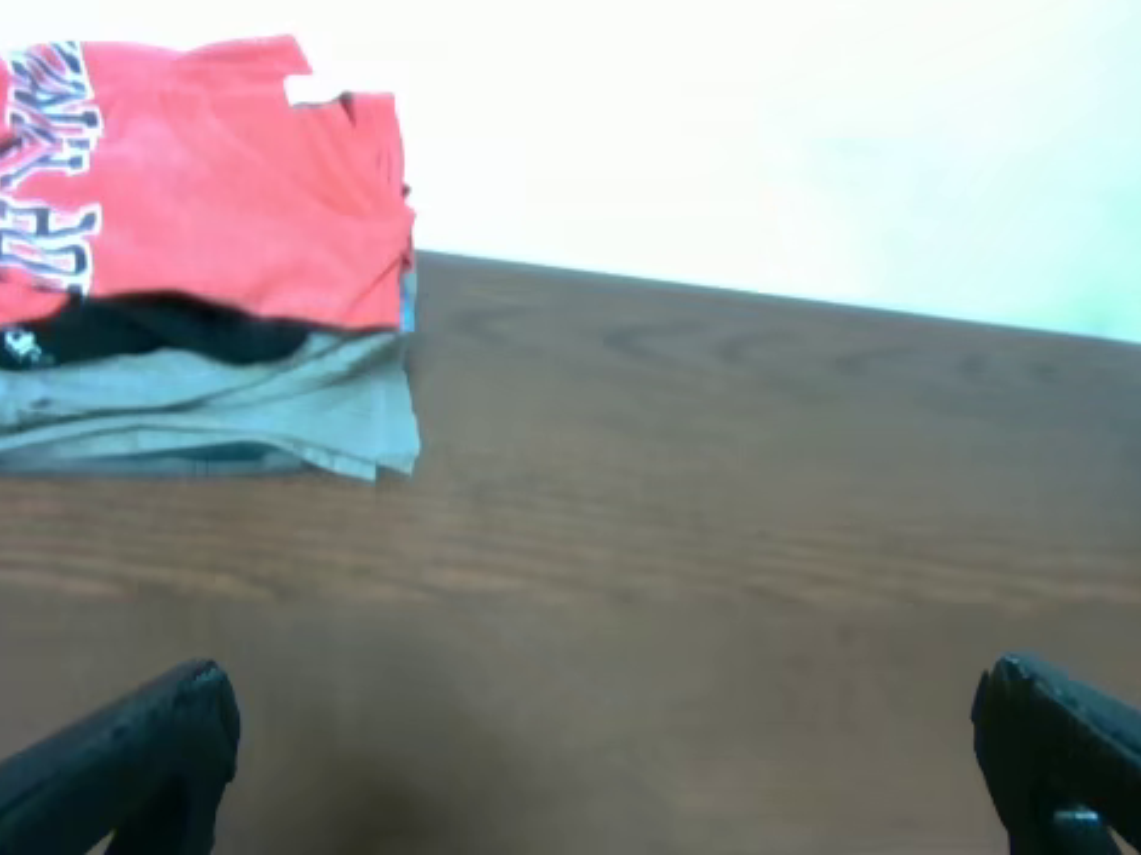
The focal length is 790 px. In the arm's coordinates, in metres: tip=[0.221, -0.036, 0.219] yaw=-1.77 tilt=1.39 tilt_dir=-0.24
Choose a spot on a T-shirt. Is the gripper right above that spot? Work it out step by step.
T-shirt: at (78, 168)
Where the gripper would land: below the image
Offset right in the image: about -0.231 m
Offset up in the image: about 0.301 m
Image right, in the arm's axes = (cos(yaw), sin(yaw)) = (cos(-1.77), sin(-1.77)) = (-0.198, -0.980)
Image up, in the arm's axes = (-sin(yaw), cos(yaw)) = (0.980, -0.198)
Move = offset right * image right + offset up * image up = -0.231 * (-0.198, -0.980) + 0.301 * (0.980, -0.198) = (0.341, 0.167) m
Target = tip + move = (0.221, -0.036) + (0.341, 0.167) = (0.562, 0.131) m
Length of the move = sqrt(0.341^2 + 0.167^2) = 0.380 m
Lined up (within 0.02 m)? 0.380 >= 0.02, so no
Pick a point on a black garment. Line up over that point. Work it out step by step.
Black garment: at (136, 323)
Where the gripper would land: below the image
Offset right in the image: about -0.196 m
Offset up in the image: about 0.270 m
Image right, in the arm's axes = (cos(yaw), sin(yaw)) = (cos(-1.77), sin(-1.77)) = (-0.198, -0.980)
Image up, in the arm's axes = (-sin(yaw), cos(yaw)) = (0.980, -0.198)
Move = offset right * image right + offset up * image up = -0.196 * (-0.198, -0.980) + 0.270 * (0.980, -0.198) = (0.303, 0.139) m
Target = tip + move = (0.221, -0.036) + (0.303, 0.139) = (0.524, 0.103) m
Length of the move = sqrt(0.303^2 + 0.139^2) = 0.333 m
Already lined up (within 0.02 m)? 0.333 >= 0.02, so no
